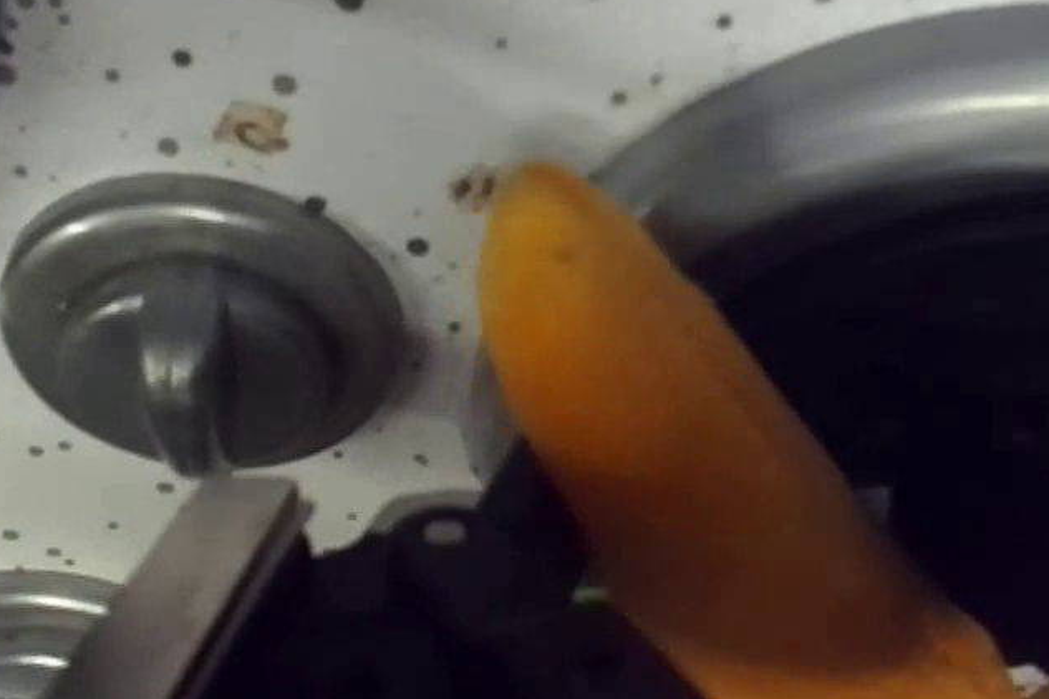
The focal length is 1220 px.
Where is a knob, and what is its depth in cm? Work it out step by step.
Position in the image: (204, 335)
Endpoints: (17, 244), (384, 399)
Span in the image = √((384 - 17)² + (399 - 244)²) = 398 px
True span ≈ 5.4 cm
Depth = focal length × true span / span in the image = 1220 × 5.4 / 398 = 16.6 cm
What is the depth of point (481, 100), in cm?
15.0
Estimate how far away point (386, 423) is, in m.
0.191
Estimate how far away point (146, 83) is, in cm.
14.8
